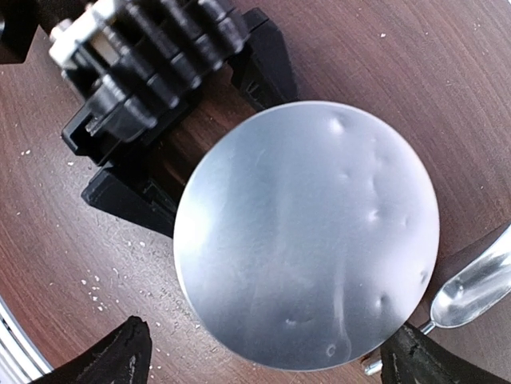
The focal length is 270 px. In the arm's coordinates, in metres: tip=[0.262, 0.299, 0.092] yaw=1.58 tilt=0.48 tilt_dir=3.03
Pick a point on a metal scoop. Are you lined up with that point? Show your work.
Metal scoop: pixel (469, 294)
Spot straight below the gripper: (263, 335)
Gap right in the picture ≈ 0.164 m
Gap up in the picture ≈ -0.026 m (measured parallel to the ground, though from here the point appears above the landing spot)
Picture right, in the arm's axes = (cos(yaw), sin(yaw)) = (cos(1.58), sin(1.58)) = (-0.009, 1.000)
Picture up, in the arm's axes = (-sin(yaw), cos(yaw)) = (-1.000, -0.009)
Move = gap right × picture right + gap up × picture up = 0.164 × (-0.009, 1.000) + (-0.026) × (-1.000, -0.009) = (0.025, 0.164) m
New position = tip + move = (0.262, 0.299) + (0.025, 0.164) = (0.287, 0.463) m
Distance to move = √(0.025² + 0.164²) = 0.166 m
Lined up (within 0.02 m)? 0.166 ≥ 0.02, so no
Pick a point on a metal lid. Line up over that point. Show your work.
Metal lid: pixel (306, 235)
Spot straight below the gripper: (263, 335)
Gap right in the picture ≈ 0.010 m
Gap up in the picture ≈ 0.041 m
Picture right, in the arm's axes = (cos(yaw), sin(yaw)) = (cos(1.58), sin(1.58)) = (-0.009, 1.000)
Picture up, in the arm's axes = (-sin(yaw), cos(yaw)) = (-1.000, -0.009)
Move = gap right × picture right + gap up × picture up = 0.010 × (-0.009, 1.000) + 0.041 × (-1.000, -0.009) = (-0.041, 0.010) m
New position = tip + move = (0.262, 0.299) + (-0.041, 0.010) = (0.221, 0.309) m
Distance to move = √((-0.041)² + 0.010²) = 0.042 m
Lined up already (within 0.02 m)? 0.042 ≥ 0.02, so no
